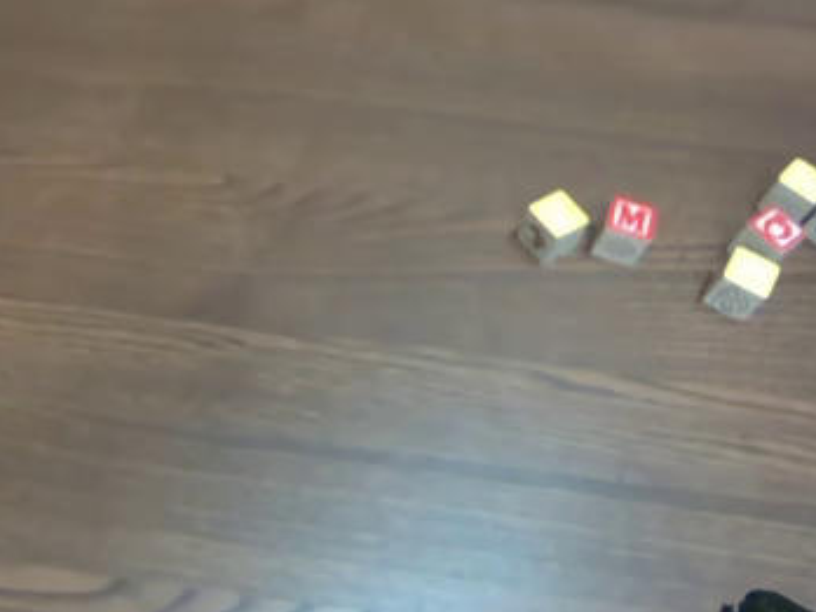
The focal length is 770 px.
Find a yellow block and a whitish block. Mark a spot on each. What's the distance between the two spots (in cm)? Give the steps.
Yellow block: at (753, 270), depth ≈ 48.3 cm
Whitish block: at (556, 221), depth ≈ 49.3 cm
Gap across the image ≈ 12.8 cm
Depth gap = 49.3 − 48.3 = 1.0 cm
Straight-line distance = √(gap across the image² + depth gap²) = √(12.8² + 1.0²) = 12.8 cm
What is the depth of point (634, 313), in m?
0.500
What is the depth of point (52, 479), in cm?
42.6
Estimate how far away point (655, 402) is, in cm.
47.0
